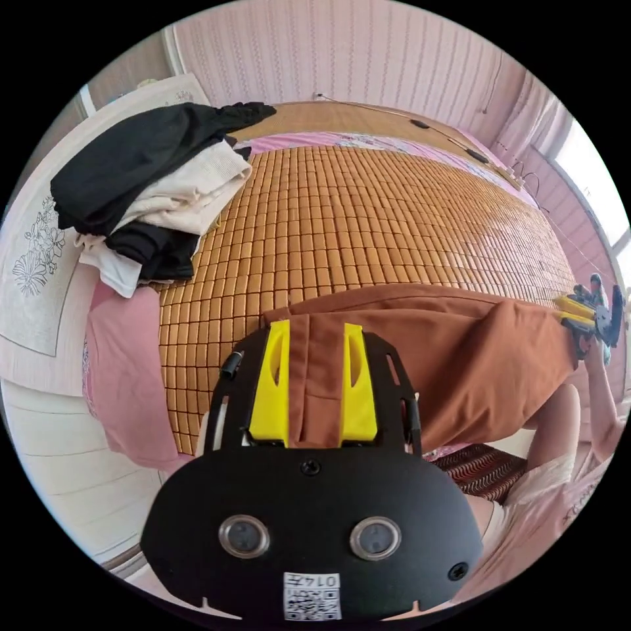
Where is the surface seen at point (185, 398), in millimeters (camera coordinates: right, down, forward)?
(-230, 132, 258)

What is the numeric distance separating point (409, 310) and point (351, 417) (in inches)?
9.65

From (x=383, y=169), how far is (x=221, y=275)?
1.834 feet

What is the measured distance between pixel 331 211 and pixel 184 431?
52.2cm

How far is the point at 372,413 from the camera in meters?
0.068

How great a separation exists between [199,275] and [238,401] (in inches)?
13.78

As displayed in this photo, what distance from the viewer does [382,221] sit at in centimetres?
36.2

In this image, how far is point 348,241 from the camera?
341 mm

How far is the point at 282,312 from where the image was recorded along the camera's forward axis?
0.940 ft

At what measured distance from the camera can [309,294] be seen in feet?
1.003

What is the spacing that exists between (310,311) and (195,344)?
21.1cm

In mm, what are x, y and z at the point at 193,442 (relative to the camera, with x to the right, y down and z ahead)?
(-215, 205, 237)

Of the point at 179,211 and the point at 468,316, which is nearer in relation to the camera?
the point at 179,211

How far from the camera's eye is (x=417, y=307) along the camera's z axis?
0.275 metres

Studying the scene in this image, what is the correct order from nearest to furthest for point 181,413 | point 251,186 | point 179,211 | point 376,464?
point 376,464 < point 179,211 < point 181,413 < point 251,186

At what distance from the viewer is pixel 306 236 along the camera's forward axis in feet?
1.129

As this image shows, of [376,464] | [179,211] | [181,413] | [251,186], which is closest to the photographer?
[376,464]

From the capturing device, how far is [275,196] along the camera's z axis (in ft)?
1.260

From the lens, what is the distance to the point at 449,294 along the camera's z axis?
0.915 ft

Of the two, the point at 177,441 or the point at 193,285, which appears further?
the point at 193,285

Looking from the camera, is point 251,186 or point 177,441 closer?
point 177,441

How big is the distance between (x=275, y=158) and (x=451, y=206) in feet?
1.879

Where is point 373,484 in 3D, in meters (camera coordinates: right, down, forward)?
(0.016, 0.047, 0.041)
